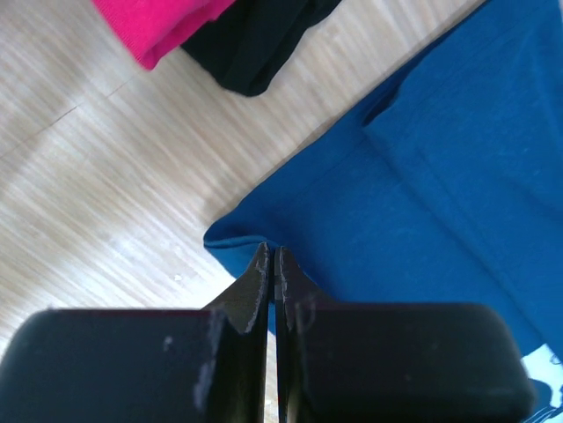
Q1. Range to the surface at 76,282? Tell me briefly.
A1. I'd say 196 millimetres.

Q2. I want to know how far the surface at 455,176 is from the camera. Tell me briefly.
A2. It's roughly 215 millimetres from the lens.

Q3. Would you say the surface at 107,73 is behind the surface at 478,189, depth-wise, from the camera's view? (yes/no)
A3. No

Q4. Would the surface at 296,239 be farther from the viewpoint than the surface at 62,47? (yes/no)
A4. Yes

